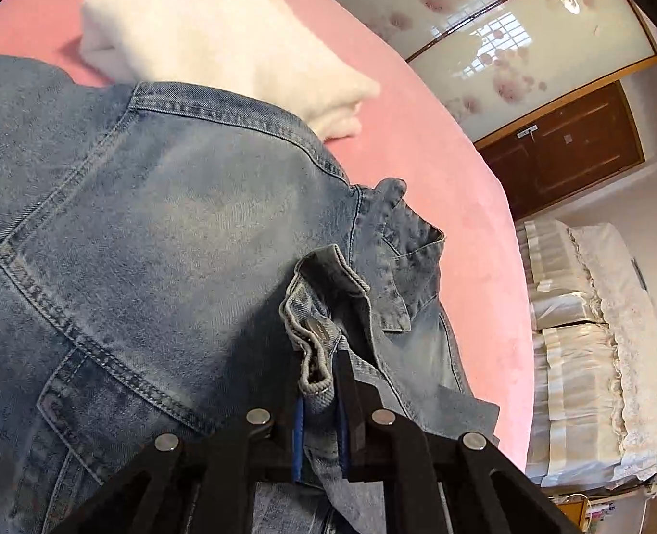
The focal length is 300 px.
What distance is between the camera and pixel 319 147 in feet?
0.754

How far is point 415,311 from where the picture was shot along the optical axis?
29.8cm

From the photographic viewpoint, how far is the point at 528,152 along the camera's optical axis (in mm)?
2122

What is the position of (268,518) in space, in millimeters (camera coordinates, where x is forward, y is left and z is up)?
(129, 35, -152)

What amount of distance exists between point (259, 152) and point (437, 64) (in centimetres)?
191.9

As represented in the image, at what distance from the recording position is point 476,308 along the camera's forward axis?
1.462ft

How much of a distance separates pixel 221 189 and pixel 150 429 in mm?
148

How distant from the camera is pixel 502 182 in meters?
2.426

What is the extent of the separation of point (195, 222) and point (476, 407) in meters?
0.302

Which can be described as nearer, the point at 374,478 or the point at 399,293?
the point at 374,478

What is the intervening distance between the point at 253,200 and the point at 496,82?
2.027m

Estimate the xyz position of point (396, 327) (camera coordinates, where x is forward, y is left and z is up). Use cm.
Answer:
(27.2, -6.5, -5.7)

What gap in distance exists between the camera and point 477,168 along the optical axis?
96.4 centimetres

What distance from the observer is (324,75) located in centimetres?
25.7

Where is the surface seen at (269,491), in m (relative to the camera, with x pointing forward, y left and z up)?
(0.139, 0.035, -0.136)

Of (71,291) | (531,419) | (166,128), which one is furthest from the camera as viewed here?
(531,419)

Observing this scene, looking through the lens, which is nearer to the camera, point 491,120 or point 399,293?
point 399,293

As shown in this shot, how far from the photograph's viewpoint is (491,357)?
0.432 metres

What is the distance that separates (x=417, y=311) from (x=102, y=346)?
0.280 meters

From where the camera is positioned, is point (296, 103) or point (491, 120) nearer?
point (296, 103)

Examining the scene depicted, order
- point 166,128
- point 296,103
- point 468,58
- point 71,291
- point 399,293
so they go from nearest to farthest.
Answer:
point 71,291
point 166,128
point 296,103
point 399,293
point 468,58

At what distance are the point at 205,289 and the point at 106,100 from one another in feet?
0.527

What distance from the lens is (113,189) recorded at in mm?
132
